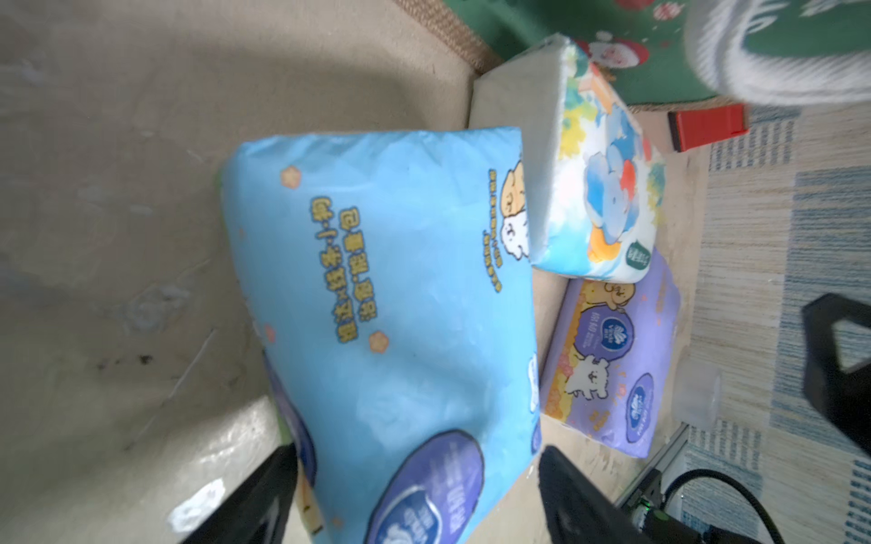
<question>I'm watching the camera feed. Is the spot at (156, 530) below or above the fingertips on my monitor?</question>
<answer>below</answer>
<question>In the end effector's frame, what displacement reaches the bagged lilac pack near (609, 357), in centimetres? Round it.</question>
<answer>13 right / 6 down / 9 forward</answer>
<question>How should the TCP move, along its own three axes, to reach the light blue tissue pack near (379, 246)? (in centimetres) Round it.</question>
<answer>1 left / 6 up / 1 forward</answer>
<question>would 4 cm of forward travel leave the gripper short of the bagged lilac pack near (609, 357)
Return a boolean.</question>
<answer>true</answer>
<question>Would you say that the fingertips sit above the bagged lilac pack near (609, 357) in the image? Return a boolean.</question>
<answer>false</answer>
